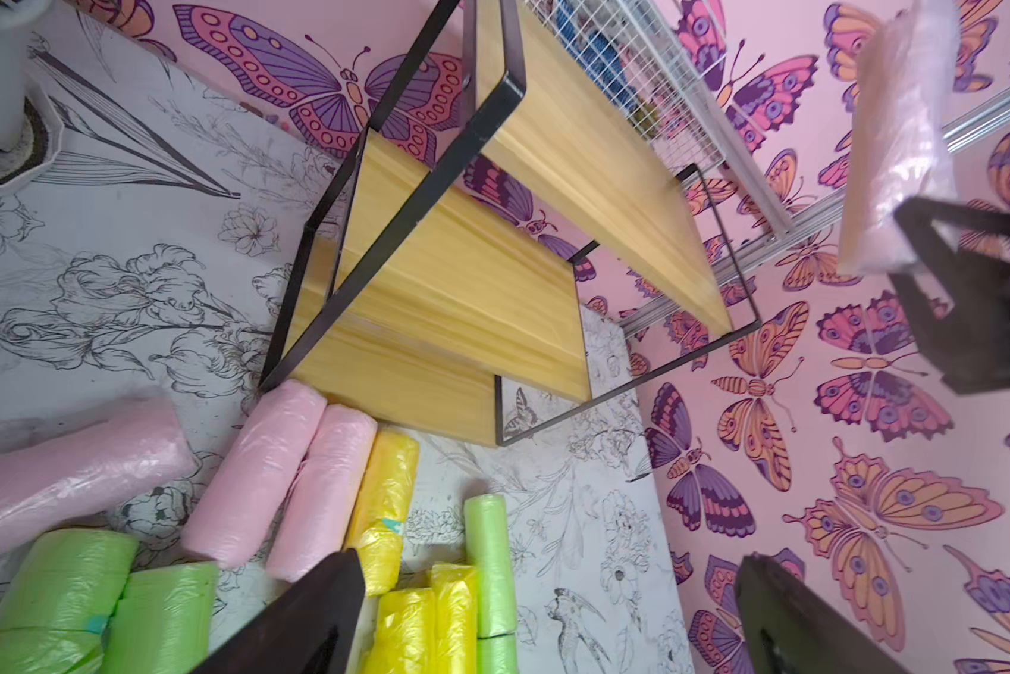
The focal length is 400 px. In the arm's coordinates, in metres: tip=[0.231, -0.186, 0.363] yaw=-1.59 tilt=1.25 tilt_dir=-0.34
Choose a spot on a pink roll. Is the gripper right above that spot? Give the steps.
Pink roll: at (228, 524)
Going straight down, the gripper lands at: (216, 643)
Error right in the picture: about -0.029 m, after correcting for the viewing angle (in raw pixels, the point is right of the landing spot)
Error up in the picture: about 0.066 m
Picture right, in the arm's axes = (cos(yaw), sin(yaw)) = (cos(-1.59), sin(-1.59)) = (-0.019, -1.000)
Picture up, in the arm's axes = (-sin(yaw), cos(yaw)) = (1.000, -0.019)
Move = error right * picture right + error up * picture up = -0.029 * (-0.019, -1.000) + 0.066 * (1.000, -0.019) = (0.067, 0.028) m
Target = tip + move = (0.231, -0.186) + (0.067, 0.028) = (0.298, -0.158) m
Distance to move = sqrt(0.067^2 + 0.028^2) = 0.073 m
Lined up (within 0.02 m)? 0.073 >= 0.02, so no
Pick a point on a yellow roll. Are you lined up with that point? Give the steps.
Yellow roll: at (375, 537)
Going straight down, the gripper lands at: (216, 643)
Error right in the picture: about 0.082 m
Error up in the picture: about 0.077 m
Picture right, in the arm's axes = (cos(yaw), sin(yaw)) = (cos(-1.59), sin(-1.59)) = (-0.019, -1.000)
Picture up, in the arm's axes = (-sin(yaw), cos(yaw)) = (1.000, -0.019)
Move = error right * picture right + error up * picture up = 0.082 * (-0.019, -1.000) + 0.077 * (1.000, -0.019) = (0.075, -0.083) m
Target = tip + move = (0.231, -0.186) + (0.075, -0.083) = (0.306, -0.269) m
Distance to move = sqrt(0.075^2 + (-0.083)^2) = 0.112 m
Lined up (within 0.02 m)? 0.112 >= 0.02, so no
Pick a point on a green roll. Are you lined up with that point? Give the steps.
Green roll: at (485, 509)
Going straight down, the gripper lands at: (216, 643)
Error right in the picture: about 0.205 m
Error up in the picture: about 0.128 m
Picture right, in the arm's axes = (cos(yaw), sin(yaw)) = (cos(-1.59), sin(-1.59)) = (-0.019, -1.000)
Picture up, in the arm's axes = (-sin(yaw), cos(yaw)) = (1.000, -0.019)
Move = error right * picture right + error up * picture up = 0.205 * (-0.019, -1.000) + 0.128 * (1.000, -0.019) = (0.124, -0.207) m
Target = tip + move = (0.231, -0.186) + (0.124, -0.207) = (0.355, -0.393) m
Distance to move = sqrt(0.124^2 + (-0.207)^2) = 0.241 m
Lined up (within 0.02 m)? 0.241 >= 0.02, so no
